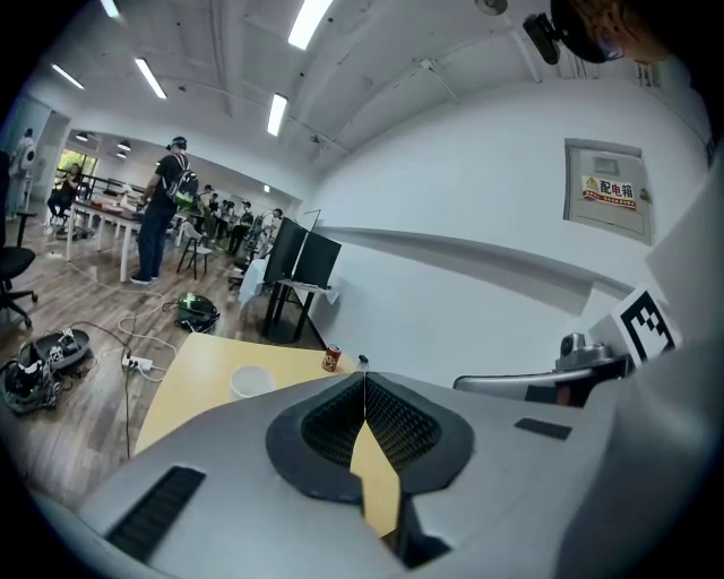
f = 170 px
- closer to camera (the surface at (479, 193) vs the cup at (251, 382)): The cup at (251, 382).
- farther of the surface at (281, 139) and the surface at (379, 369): The surface at (281, 139).
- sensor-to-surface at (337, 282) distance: 212.6 cm.
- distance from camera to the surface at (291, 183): 378.2 cm.
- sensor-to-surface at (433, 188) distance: 109.9 cm.
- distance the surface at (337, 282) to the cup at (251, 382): 182.5 cm.
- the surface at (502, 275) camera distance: 76.5 cm.
